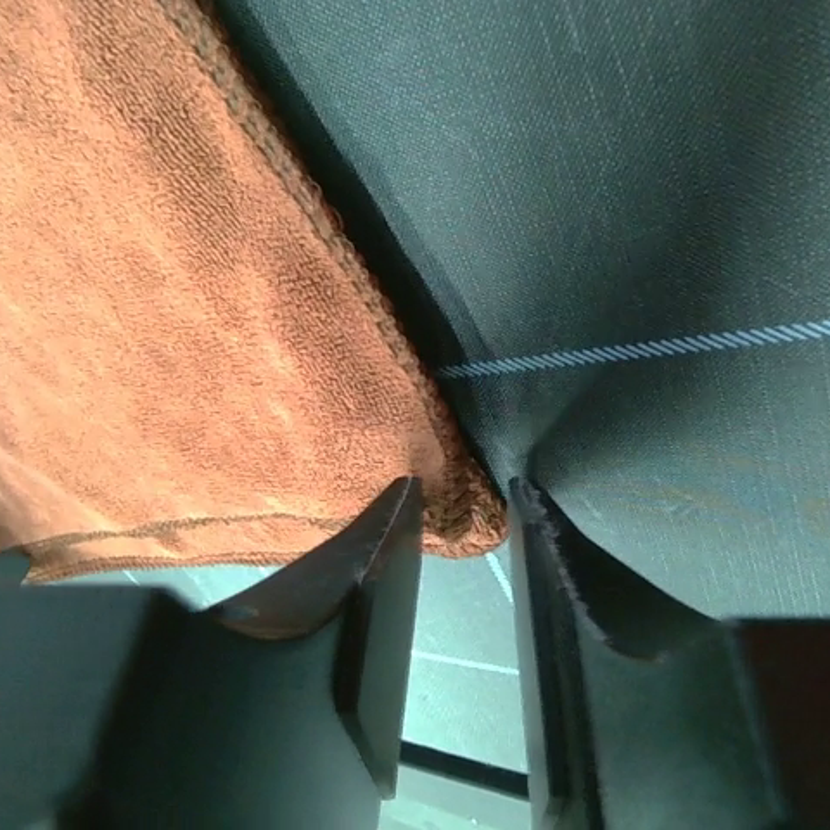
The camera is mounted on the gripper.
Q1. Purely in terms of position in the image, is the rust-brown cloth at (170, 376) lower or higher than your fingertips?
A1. higher

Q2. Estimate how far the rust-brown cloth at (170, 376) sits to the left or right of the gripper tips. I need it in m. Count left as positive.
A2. 0.073

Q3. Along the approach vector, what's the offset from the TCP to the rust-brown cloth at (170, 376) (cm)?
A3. 3.3

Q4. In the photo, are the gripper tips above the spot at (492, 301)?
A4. no

